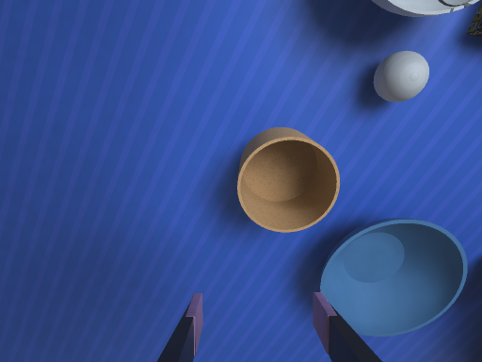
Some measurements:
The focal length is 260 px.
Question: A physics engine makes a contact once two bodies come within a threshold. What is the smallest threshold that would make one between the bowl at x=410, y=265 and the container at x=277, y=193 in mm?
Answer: around 47 millimeters

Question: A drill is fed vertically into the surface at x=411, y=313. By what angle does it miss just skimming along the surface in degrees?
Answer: around 31 deg

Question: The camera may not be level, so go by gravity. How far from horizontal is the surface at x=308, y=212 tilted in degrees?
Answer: around 89 deg

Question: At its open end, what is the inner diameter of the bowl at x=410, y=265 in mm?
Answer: around 146 millimeters

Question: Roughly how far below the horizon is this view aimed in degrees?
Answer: around 70 deg

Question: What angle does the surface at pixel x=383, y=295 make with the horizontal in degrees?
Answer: around 41 deg

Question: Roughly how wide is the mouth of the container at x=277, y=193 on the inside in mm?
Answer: around 84 millimeters

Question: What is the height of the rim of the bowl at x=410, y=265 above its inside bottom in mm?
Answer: around 43 millimeters

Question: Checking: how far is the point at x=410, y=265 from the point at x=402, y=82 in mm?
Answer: around 222 millimeters

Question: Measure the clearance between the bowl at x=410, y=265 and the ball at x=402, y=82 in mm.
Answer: around 112 millimeters

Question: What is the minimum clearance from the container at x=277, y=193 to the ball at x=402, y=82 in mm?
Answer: around 71 millimeters

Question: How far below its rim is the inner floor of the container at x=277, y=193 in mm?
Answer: around 61 millimeters

